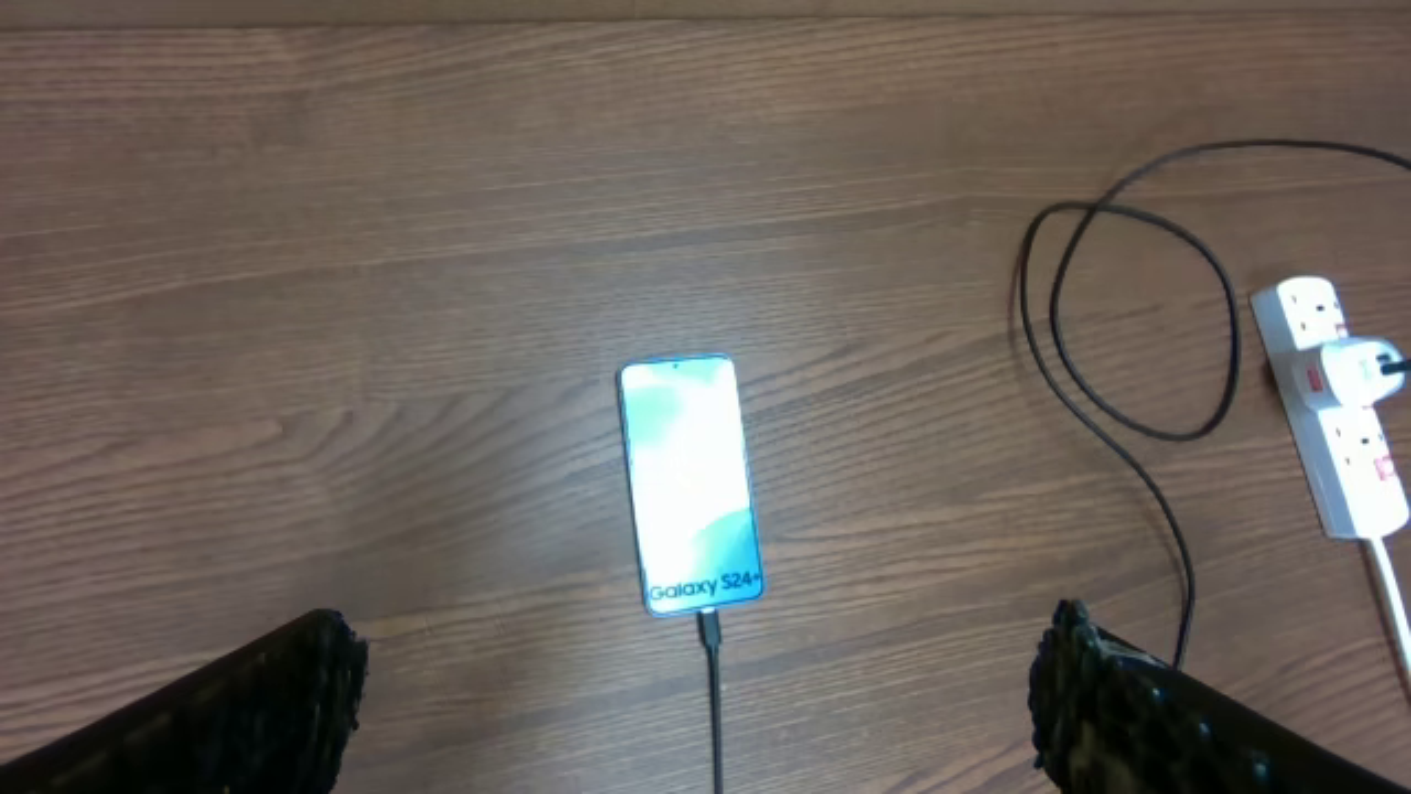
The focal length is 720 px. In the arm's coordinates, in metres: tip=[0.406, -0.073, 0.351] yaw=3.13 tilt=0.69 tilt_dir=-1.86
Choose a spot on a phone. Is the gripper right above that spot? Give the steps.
Phone: at (688, 486)
Going straight down, the gripper lands at: (570, 567)
Gap right in the picture ≈ 0.070 m
Gap up in the picture ≈ 0.051 m
Picture right, in the arm's axes = (cos(yaw), sin(yaw)) = (cos(3.13), sin(3.13)) = (-1.000, 0.012)
Picture up, in the arm's axes = (-sin(yaw), cos(yaw)) = (-0.012, -1.000)
Move = gap right × picture right + gap up × picture up = 0.070 × (-1.000, 0.012) + 0.051 × (-0.012, -1.000) = (-0.071, -0.050) m
Target = tip + move = (0.406, -0.073) + (-0.071, -0.050) = (0.335, -0.123) m
Length of the move = √((-0.071)² + (-0.050)²) = 0.087 m
Lined up (within 0.02 m)? 0.087 ≥ 0.02, so no
